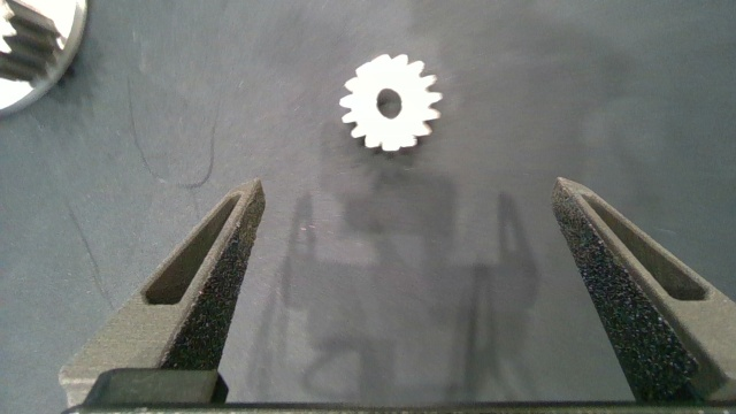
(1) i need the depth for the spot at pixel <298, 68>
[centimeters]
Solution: 19.3cm
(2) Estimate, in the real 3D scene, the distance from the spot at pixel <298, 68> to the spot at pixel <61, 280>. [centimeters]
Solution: 17.8cm
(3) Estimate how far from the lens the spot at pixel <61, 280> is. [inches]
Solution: 8.2in
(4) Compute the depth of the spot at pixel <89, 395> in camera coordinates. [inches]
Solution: 2.4in
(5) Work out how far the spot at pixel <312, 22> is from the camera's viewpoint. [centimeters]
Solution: 19.1cm
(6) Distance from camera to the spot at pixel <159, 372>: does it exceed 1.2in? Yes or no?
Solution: yes
